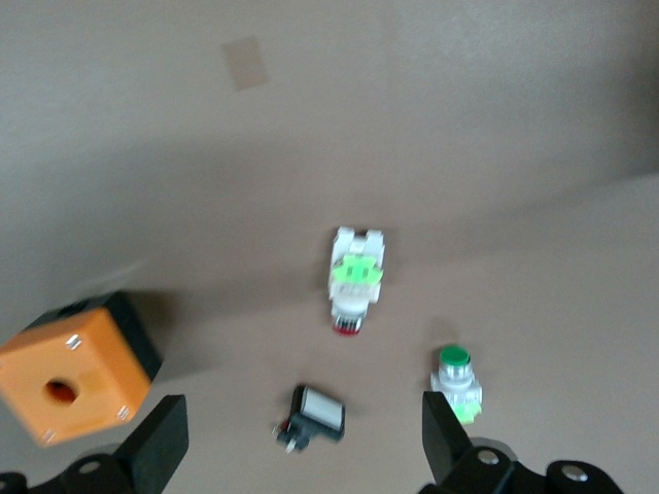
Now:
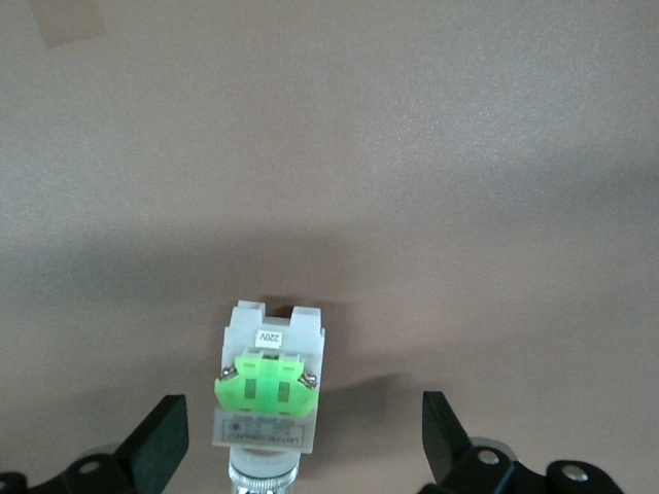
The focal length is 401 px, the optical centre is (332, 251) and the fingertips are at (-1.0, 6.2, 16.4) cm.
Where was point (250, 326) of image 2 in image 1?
[347, 241]
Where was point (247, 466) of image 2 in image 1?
[344, 308]
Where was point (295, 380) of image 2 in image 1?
[371, 266]
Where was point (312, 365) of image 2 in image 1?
[378, 260]
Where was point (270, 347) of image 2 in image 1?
[358, 251]
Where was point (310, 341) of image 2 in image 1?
[377, 248]
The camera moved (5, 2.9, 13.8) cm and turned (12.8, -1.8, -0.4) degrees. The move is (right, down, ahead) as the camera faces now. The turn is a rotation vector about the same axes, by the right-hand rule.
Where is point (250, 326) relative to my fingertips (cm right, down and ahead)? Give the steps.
Same point in image 1: (347, 241)
Lens distortion: small
With the camera's turn undone = (347, 241) rotated by (-12.8, 1.8, 0.4) degrees = (360, 332)
Shift in x = 360 - 250 = 110 px
Pixels from centre = 360 - 332 = 28 px
Depth = (focal length * move right - pixels from centre * move ahead) / shift = (401 * 5 - 28 * 13.8) / 110 = (2005 - 386.4) / 110 = 1618.6 / 110 = 14.7 cm
Right of the camera = (x - centre x) * depth / focal length = (250 - 332) * 14.7 / 401 = -3.0 cm
Down from the camera = (y - centre y) * depth / focal length = (326 - 251) * 14.7 / 401 = 2.7 cm
From the fingertips = (right, down, depth) - fingertips = (-3.0, 2.7, 14.7) - (-1.0, 6.2, 16.4) = (-2.0, -3.5, -1.7) cm
Between the fingers? no
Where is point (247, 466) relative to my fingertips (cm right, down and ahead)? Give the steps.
Same point in image 1: (344, 308)
Lens distortion: small
With the camera's turn undone = (344, 308) rotated by (-12.8, 1.8, 0.4) degrees = (357, 404)
Shift in x = 357 - 247 = 110 px
Pixels from centre = 357 - 332 = 25 px
Depth = (focal length * move right - pixels from centre * move ahead) / shift = (401 * 5 - 25 * 13.8) / 110 = (2005 - 345) / 110 = 1660 / 110 = 15.1 cm
Right of the camera = (x - centre x) * depth / focal length = (247 - 332) * 15.1 / 401 = -3.2 cm
Down from the camera = (y - centre y) * depth / focal length = (466 - 251) * 15.1 / 401 = 8.1 cm
From the fingertips = (right, down, depth) - fingertips = (-3.2, 8.1, 15.1) - (-1.0, 6.2, 16.4) = (-2.2, 1.9, -1.3) cm
Between the fingers? no
